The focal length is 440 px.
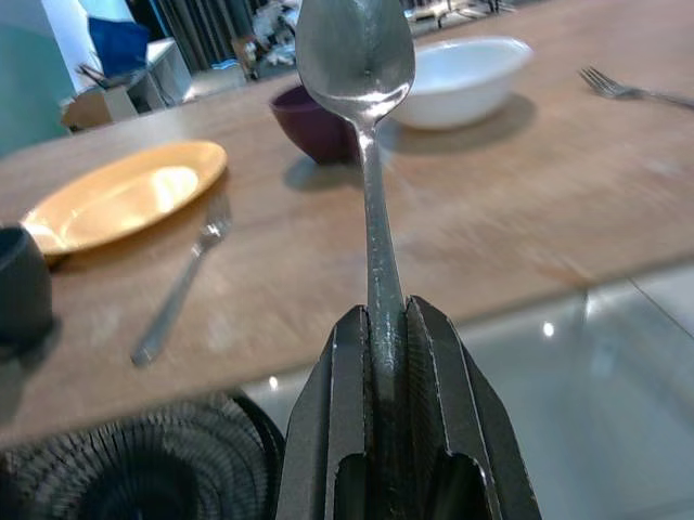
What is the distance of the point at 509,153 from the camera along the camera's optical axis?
0.342 meters

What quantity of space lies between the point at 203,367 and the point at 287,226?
0.132 m

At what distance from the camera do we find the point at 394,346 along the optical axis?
0.092 m

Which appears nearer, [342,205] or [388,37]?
[388,37]

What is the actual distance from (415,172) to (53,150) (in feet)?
2.245

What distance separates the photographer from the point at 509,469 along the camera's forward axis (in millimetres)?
63

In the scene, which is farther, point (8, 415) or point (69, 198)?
point (69, 198)

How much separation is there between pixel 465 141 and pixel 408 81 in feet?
0.774

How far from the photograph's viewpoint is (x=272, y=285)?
0.913 ft

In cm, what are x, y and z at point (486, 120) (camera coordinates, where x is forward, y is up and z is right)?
(39.7, 12.3, 12.2)

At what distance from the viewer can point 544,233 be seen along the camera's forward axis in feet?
0.835

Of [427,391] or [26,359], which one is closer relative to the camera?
[427,391]

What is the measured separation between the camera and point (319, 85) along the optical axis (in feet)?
0.506

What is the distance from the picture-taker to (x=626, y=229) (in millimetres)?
241

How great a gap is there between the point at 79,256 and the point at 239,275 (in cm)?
17.1

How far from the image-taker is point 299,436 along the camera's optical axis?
2.69 inches

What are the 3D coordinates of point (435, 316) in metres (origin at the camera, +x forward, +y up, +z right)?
(0.090, -0.012, 0.017)

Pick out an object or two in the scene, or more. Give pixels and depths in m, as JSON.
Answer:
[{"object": "spoon", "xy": [364, 98], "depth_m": 0.152}]
